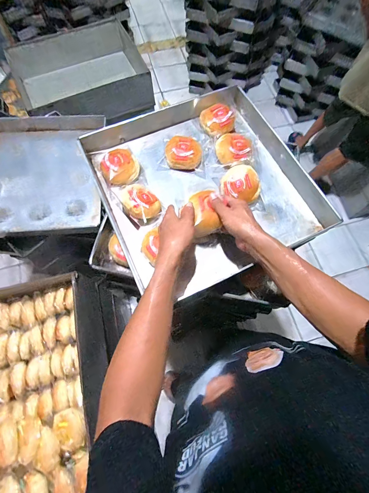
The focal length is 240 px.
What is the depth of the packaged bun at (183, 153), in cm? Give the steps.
Endpoints: (164, 153), (202, 153)
Physical size: about 9.6 cm
Size in pixels = 202 - 164 = 38 px
Distance = focal length * physical size / size in pixels = 240 * 9.6 / 38 = 60.6 cm
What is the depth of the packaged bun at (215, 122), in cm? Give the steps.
Endpoints: (199, 120), (235, 120)
Physical size: about 9.7 cm
Size in pixels = 235 - 199 = 36 px
Distance = focal length * physical size / size in pixels = 240 * 9.7 / 36 = 64.7 cm
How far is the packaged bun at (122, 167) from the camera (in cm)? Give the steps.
Endpoints: (99, 167), (140, 167)
Physical size: about 10.0 cm
Size in pixels = 140 - 99 = 41 px
Distance = focal length * physical size / size in pixels = 240 * 10.0 / 41 = 58.5 cm
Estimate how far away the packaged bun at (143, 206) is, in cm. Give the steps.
Endpoints: (125, 187), (156, 218)
Physical size: about 10.2 cm
Size in pixels = sqrt((156 - 125)^2 + (218 - 187)^2) = 44 px
Distance = focal length * physical size / size in pixels = 240 * 10.2 / 44 = 55.6 cm
